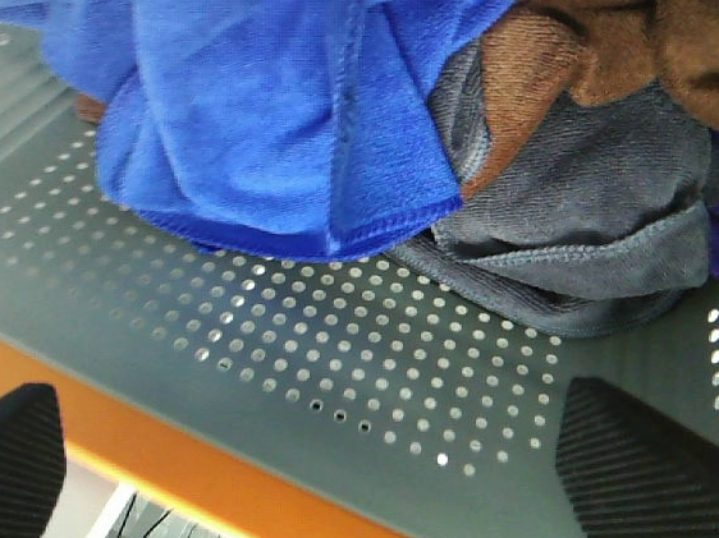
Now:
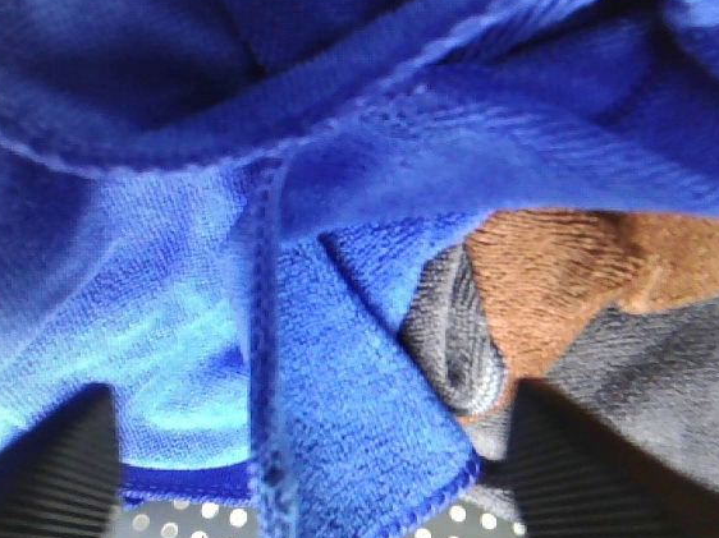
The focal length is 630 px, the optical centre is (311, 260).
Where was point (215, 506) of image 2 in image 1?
[263, 268]
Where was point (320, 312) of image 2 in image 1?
[379, 63]
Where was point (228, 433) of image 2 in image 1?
[287, 201]
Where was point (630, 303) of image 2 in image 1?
[577, 90]
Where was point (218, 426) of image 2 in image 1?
[281, 193]
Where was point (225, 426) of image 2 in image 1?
[286, 194]
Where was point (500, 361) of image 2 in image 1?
[488, 135]
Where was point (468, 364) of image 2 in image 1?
[467, 133]
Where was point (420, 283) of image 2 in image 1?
[445, 69]
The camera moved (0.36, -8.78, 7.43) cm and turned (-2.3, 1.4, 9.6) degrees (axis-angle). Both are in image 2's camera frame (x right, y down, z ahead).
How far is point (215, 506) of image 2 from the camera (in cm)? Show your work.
In image 1: (263, 268)
Lens distortion: small
Without the rotation = (263, 268) rotated by (2.3, -1.4, -9.6) degrees = (247, 252)
Parallax in y = 252 - 506 = -254 px
Pixels from centre = 252 - 260 = -8 px
Depth = (focal length * move down - pixels from centre * move ahead) / parallax = (630 * (-8.78) - (-8) * 7.43) / (-254) = (-5531.4 - (-59.44)) / (-254) = -5471.96 / (-254) = 21.5 cm
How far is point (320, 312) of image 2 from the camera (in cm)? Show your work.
In image 1: (379, 63)
Lens distortion: small
Without the rotation = (379, 63) rotated by (2.3, -1.4, -9.6) degrees = (328, 28)
Parallax in y = 28 - 312 = -284 px
Pixels from centre = 28 - 260 = -232 px
Depth = (focal length * move down - pixels from centre * move ahead) / parallax = (630 * (-8.78) - (-232) * 7.43) / (-284) = (-5531.4 - (-1723.76)) / (-284) = -3807.64 / (-284) = 13.4 cm
